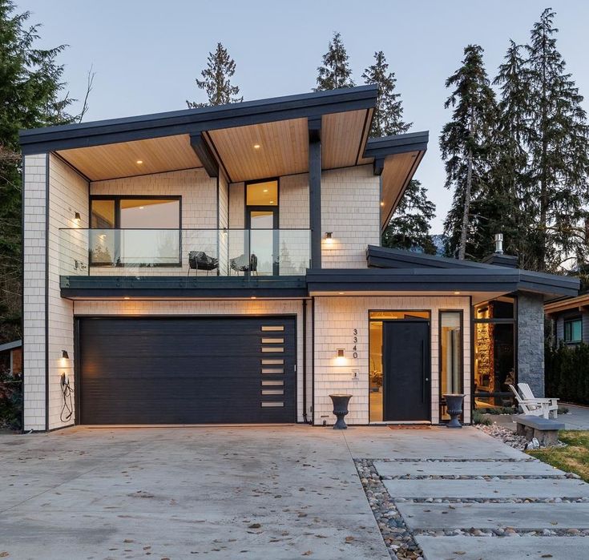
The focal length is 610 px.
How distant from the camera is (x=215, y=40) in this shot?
39.0 metres

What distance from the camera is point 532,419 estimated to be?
10.6 metres

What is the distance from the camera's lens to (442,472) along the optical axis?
25.8ft

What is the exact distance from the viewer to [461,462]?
8.55 meters

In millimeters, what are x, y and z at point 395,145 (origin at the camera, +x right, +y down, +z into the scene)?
(2393, -3191, 14352)

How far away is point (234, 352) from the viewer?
13.0m

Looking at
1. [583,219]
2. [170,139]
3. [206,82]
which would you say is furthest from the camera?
[206,82]

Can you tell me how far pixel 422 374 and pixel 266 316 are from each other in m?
3.49

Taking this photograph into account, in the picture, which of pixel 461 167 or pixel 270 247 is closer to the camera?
pixel 270 247

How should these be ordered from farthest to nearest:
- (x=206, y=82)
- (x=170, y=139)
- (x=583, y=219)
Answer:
(x=206, y=82) → (x=583, y=219) → (x=170, y=139)

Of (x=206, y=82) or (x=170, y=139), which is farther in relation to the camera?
(x=206, y=82)

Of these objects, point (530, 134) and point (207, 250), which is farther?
point (530, 134)

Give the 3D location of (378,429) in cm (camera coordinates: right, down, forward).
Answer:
(165, 295, 1191)

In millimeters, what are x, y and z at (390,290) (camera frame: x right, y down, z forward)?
(1855, 201, 11680)

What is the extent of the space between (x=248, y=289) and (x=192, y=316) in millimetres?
1497

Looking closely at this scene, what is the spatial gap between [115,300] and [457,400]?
736 cm

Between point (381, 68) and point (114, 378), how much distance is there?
93.7 ft

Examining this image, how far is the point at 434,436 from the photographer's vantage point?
36.1 feet

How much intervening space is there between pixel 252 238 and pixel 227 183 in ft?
8.79

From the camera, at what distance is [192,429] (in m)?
12.2

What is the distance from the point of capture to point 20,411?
12.1 meters

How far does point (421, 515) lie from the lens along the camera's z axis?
587cm

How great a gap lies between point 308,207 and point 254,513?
32.1ft
